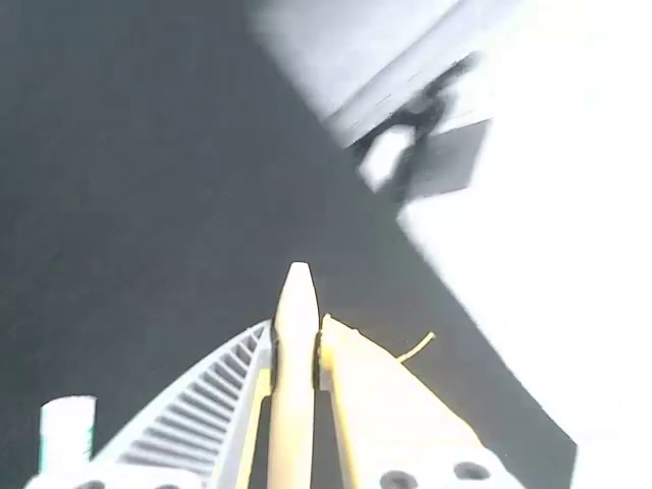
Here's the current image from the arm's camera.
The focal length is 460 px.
<question>Where along the depth axis is pixel (169,456), counting from the camera, in millimetres?</question>
<answer>81</answer>
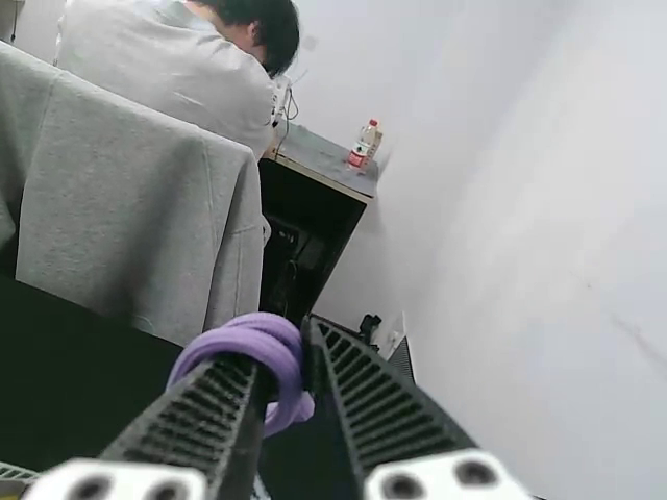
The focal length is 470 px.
<question>Where along the depth axis is pixel (121,146), counting from the camera, in millimetres?</question>
<answer>622</answer>
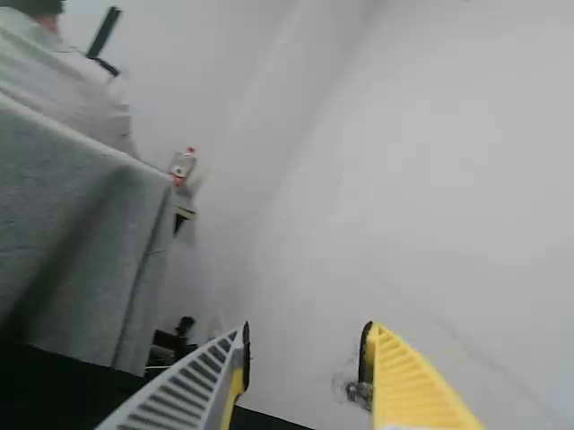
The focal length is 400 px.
<question>Where along the depth axis is pixel (175,390), counting from the camera, in millimetres?</question>
<answer>85</answer>
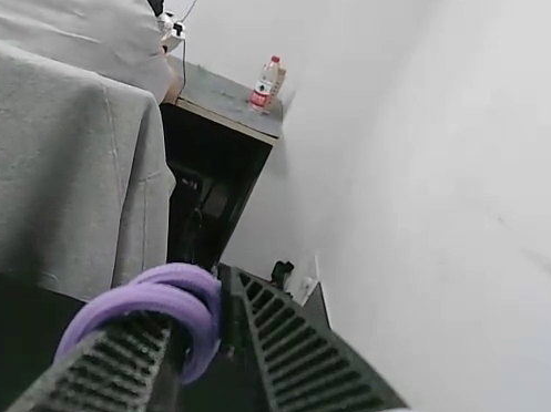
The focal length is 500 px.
<question>Where along the depth axis is pixel (181,161), counting from the camera, in millimetres?</question>
<answer>1900</answer>
